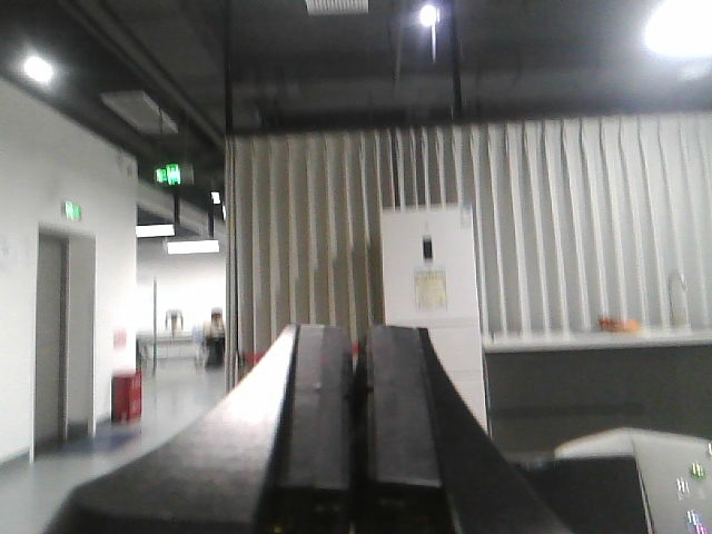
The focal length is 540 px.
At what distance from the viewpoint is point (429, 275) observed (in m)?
3.517

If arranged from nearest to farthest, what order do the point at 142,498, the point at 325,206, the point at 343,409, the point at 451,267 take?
the point at 142,498
the point at 343,409
the point at 451,267
the point at 325,206

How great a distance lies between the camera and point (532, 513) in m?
0.066

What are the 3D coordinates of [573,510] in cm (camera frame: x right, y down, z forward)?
(33.2, 41.1, 84.5)

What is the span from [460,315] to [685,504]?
2.478 metres

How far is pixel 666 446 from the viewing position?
115.6cm

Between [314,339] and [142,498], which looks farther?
[314,339]

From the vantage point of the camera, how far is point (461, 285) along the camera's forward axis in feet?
11.471

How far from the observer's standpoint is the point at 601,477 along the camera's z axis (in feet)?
2.812

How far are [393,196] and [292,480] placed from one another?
4.342 metres

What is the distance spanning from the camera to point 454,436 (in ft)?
0.258

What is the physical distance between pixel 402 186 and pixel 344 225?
0.562 meters

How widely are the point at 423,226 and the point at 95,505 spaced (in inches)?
138.64

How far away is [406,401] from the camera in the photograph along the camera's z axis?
3.41 inches

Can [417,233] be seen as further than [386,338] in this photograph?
Yes

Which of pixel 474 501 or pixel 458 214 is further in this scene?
pixel 458 214

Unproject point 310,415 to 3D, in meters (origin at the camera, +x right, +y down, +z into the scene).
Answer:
(-0.007, 0.027, 0.084)

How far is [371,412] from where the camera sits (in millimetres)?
84

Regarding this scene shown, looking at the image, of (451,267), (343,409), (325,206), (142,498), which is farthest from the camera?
(325,206)

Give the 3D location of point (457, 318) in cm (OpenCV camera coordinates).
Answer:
(64.3, 48.8, 348.3)

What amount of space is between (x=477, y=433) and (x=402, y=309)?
11.386ft

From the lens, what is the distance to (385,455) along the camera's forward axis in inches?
2.91
